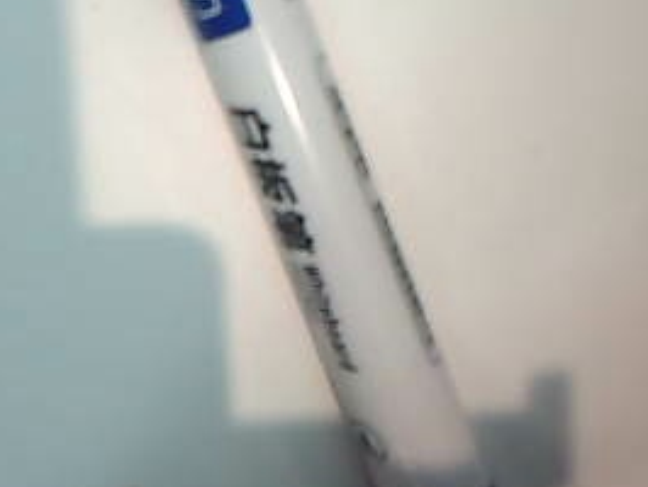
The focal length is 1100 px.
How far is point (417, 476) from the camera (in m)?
0.151
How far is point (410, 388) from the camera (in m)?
0.150
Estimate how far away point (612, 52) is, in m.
0.160
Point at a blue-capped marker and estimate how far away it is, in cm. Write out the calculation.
Position in the image: (244, 52)
Edges: (208, 68), (315, 26)
Apparent span = sqrt((315 - 208)^2 + (68 - 26)^2) = 115 px
Real span ≈ 1.5 cm
Distance from the camera = focal length * real span / apparent span = 1100 * 1.5 / 115 = 14.3 cm
